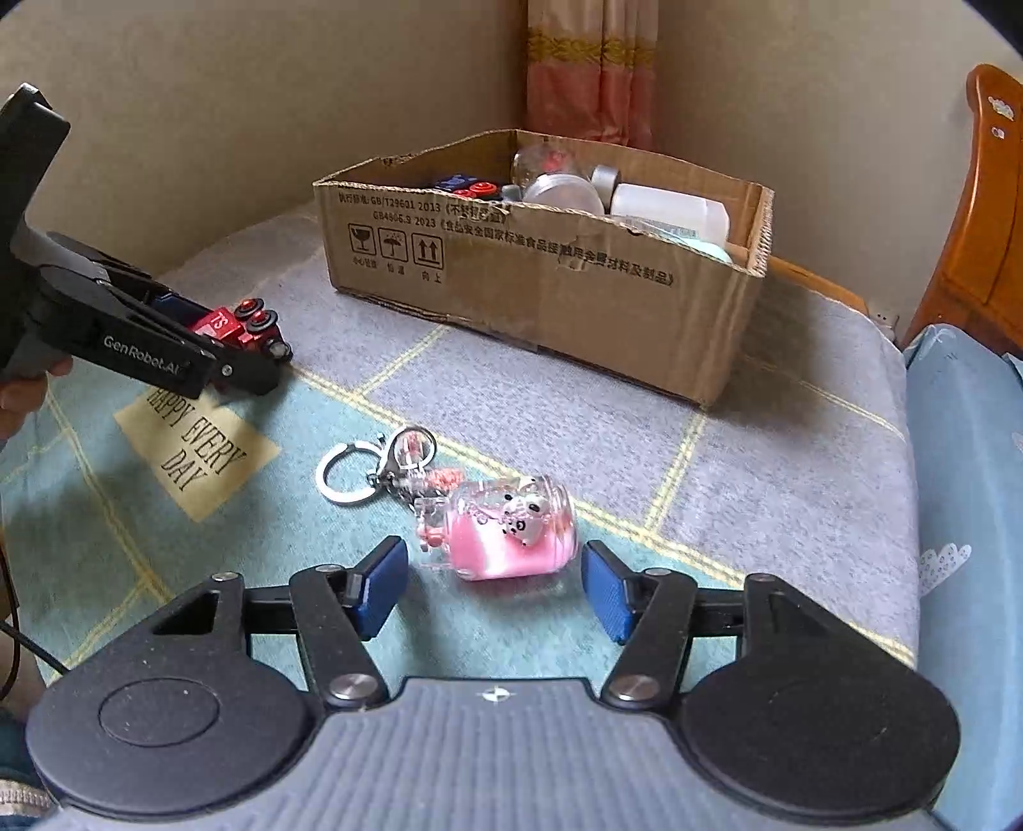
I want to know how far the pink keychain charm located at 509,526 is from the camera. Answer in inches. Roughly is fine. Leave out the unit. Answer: 5
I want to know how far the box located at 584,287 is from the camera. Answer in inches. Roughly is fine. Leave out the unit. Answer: 8
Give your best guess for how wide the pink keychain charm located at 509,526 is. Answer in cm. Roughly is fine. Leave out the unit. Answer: 3
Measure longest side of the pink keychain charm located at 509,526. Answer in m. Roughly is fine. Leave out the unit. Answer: 0.05
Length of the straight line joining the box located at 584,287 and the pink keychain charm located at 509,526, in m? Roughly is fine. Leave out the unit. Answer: 0.13
